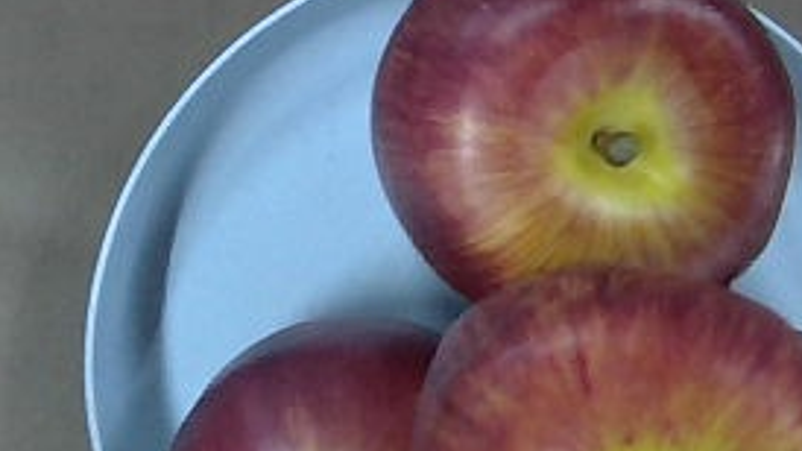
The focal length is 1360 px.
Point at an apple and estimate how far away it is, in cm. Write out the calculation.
Pixel: (583, 106)
Edges: (374, 121), (791, 91)
Size in the image = sqrt((791 - 374)^2 + (121 - 91)^2) = 418 px
Real size: about 7.5 cm
Depth = focal length * real size / size in the image = 1360 * 7.5 / 418 = 24.4 cm
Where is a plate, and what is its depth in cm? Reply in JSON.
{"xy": [250, 229], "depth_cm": 30.4}
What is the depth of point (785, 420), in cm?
18.3
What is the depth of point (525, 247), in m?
0.239
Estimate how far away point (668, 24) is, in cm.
23.5
